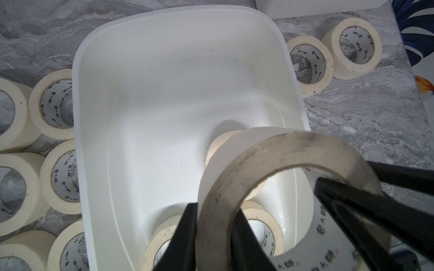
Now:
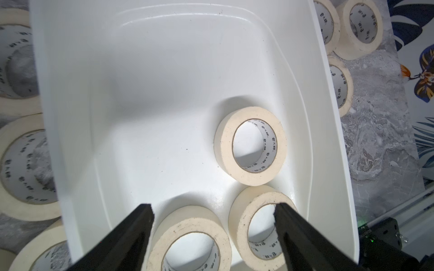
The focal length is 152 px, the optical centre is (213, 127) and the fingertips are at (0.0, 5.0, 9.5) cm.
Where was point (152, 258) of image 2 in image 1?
[146, 254]
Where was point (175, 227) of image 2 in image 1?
[165, 231]
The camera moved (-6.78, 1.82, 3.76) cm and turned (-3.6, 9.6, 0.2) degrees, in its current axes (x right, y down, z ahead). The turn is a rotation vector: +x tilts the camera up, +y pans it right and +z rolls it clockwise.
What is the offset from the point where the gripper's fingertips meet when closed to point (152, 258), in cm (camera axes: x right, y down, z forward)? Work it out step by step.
In image 1: (146, 254)
Lens distortion: small
Without the rotation = (146, 254) rotated by (3.6, -9.6, -0.2) degrees = (118, 249)
Parallax in x = 118 - 152 = -34 px
Pixels from centre = 118 - 213 = -95 px
Depth = (focal length * move right - pixels from centre * move ahead) / parallax = (152 * (-6.78) - (-95) * 3.76) / (-34) = (-1030.56 - (-357.2)) / (-34) = -673.36 / (-34) = 19.8 cm
Right of the camera: about -8.0 cm
Down from the camera: about 16.0 cm
From the fingertips = (right, down, depth) - fingertips = (-8.0, 16.0, 19.8) - (0.0, 5.0, 9.5) = (-8.0, 11.0, 10.3) cm
Is that point where the fingertips would close? no
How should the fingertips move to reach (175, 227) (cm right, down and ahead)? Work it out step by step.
In image 1: (165, 231)
Lens distortion: small
Without the rotation = (165, 231) rotated by (3.6, -9.6, -0.2) degrees = (138, 224)
Parallax in x = 138 - 175 = -37 px
Pixels from centre = 138 - 213 = -75 px
Depth = (focal length * move right - pixels from centre * move ahead) / parallax = (152 * (-6.78) - (-75) * 3.76) / (-37) = (-1030.56 - (-282)) / (-37) = -748.56 / (-37) = 20.2 cm
Right of the camera: about -5.1 cm
Down from the camera: about 12.5 cm
From the fingertips = (right, down, depth) - fingertips = (-5.1, 12.5, 20.2) - (0.0, 5.0, 9.5) = (-5.1, 7.5, 10.7) cm
Is that point where the fingertips would close? no
